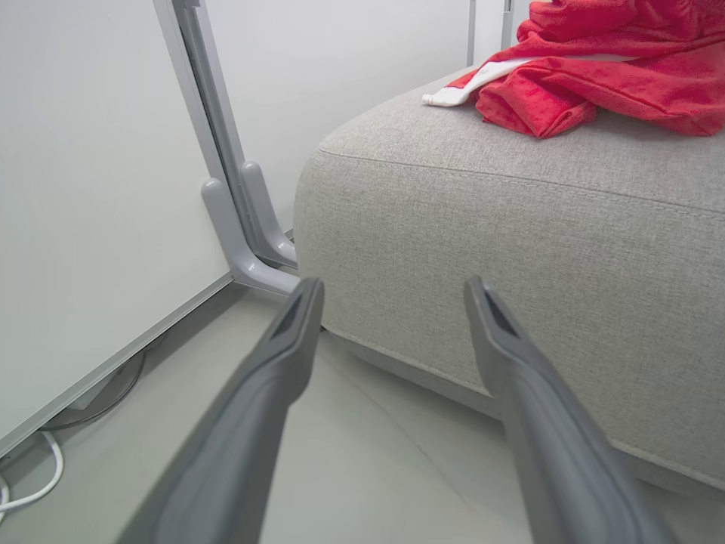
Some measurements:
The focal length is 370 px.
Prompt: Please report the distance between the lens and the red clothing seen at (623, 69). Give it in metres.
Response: approx. 0.232 m

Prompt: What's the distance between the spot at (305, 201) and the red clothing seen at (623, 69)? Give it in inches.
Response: approx. 12.0 in

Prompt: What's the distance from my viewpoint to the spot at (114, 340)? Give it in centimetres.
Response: approx. 53.9 cm

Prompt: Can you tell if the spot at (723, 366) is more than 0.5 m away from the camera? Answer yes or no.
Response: no

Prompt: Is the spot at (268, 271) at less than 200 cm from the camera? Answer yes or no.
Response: yes

